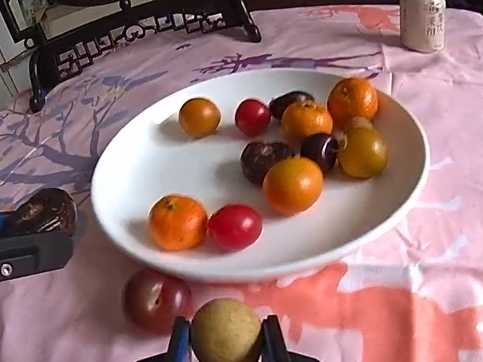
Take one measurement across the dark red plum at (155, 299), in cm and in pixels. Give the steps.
Actual size ≈ 3.5 cm
Edges: (132, 323), (176, 279)
Apparent size = √((176 − 132)² + (323 − 279)²) = 62 px
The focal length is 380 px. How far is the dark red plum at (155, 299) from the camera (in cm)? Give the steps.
Depth = focal length × actual size ÷ apparent size = 380 × 3.5 ÷ 62 = 21.5 cm
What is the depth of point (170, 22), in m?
0.565
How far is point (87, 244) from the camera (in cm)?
28.4
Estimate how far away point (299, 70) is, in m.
0.347
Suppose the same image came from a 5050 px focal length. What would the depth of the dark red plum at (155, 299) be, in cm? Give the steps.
Depth = focal length × actual size ÷ apparent size = 5050 × 3.5 ÷ 62 = 285.1 cm
